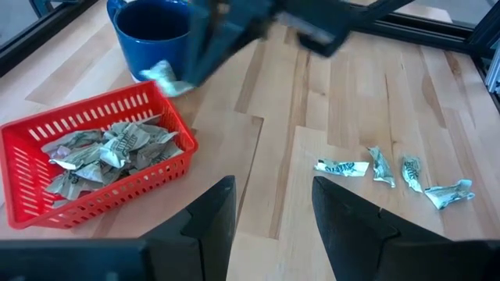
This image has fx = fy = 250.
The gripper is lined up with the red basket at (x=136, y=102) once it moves 14.4 centimetres to the left and 0.0 centimetres up.
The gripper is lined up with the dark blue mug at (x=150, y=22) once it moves 15.3 centimetres to the left and 9.4 centimetres up.
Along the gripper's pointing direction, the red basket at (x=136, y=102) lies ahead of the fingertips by 19.2 centimetres.
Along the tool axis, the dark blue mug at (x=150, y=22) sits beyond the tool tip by 28.9 centimetres.
